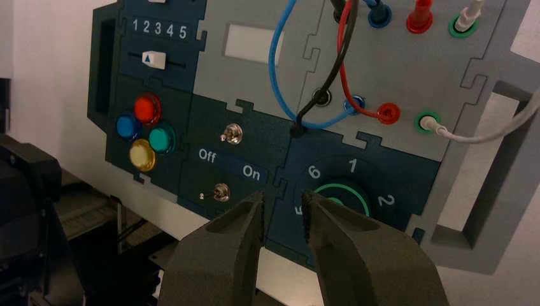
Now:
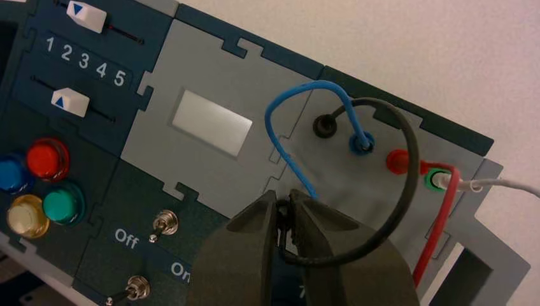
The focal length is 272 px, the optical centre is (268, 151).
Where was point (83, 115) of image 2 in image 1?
[163, 67]
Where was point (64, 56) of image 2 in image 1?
[145, 30]
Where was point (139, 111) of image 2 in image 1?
[200, 52]
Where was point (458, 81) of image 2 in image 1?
out of view
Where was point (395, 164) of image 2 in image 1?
[415, 24]
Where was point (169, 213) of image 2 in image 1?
[234, 126]
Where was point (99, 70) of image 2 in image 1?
[168, 31]
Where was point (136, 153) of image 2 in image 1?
[203, 86]
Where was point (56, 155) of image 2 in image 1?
[151, 104]
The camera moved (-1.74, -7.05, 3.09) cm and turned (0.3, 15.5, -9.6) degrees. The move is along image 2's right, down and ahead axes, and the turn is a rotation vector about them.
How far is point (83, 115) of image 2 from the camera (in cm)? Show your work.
Match in image 1: (163, 67)
Lens distortion: small
Without the rotation = (163, 67) rotated by (-0.3, -15.5, 9.6) degrees = (86, 30)
Disparity in y = 30 − 115 = -85 px
Pixels from centre = 30 − 151 = -121 px
Depth = (focal length × move down − pixels from centre × move ahead) / disparity = (272 × (-7.05) − (-121) × 3.09) / (-85) = (-1917.6 − (-373.89)) / (-85) = -1543.71 / (-85) = 18.2 cm
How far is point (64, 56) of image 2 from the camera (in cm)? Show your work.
Match in image 1: (145, 30)
Lens distortion: small
Without the rotation = (145, 30) rotated by (-0.3, -15.5, 9.6) degrees = (70, -18)
Disparity in y = -18 − 56 = -74 px
Pixels from centre = -18 − 151 = -169 px
Depth = (focal length × move down − pixels from centre × move ahead) / disparity = (272 × (-7.05) − (-169) × 3.09) / (-74) = (-1917.6 − (-522.21)) / (-74) = -1395.39 / (-74) = 18.9 cm
